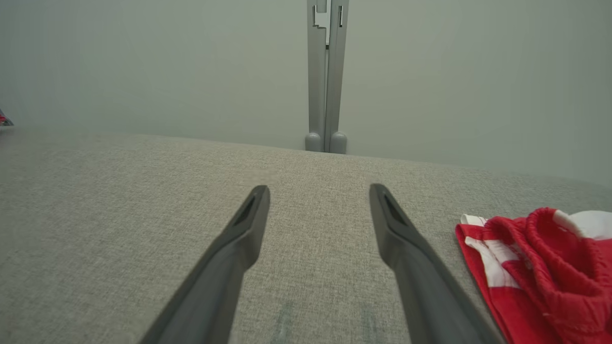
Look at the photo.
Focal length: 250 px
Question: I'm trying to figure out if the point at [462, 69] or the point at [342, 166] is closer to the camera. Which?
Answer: the point at [342, 166]

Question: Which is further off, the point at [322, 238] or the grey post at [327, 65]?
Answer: the grey post at [327, 65]

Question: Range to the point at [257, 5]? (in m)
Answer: 0.447 m

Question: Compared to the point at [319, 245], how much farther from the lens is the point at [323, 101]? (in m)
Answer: 0.350 m

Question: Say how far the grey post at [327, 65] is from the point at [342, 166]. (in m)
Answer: 0.297 m

